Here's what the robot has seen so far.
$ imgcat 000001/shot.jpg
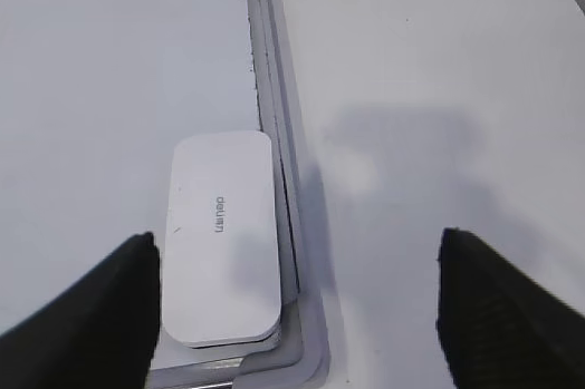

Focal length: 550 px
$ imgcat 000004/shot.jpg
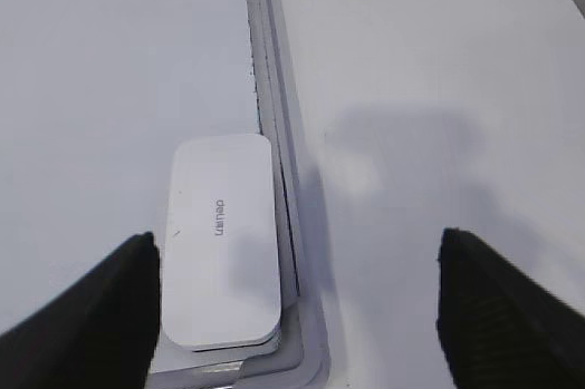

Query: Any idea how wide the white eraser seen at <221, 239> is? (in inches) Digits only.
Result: 2.4
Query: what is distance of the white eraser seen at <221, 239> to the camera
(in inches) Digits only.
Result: 11.7
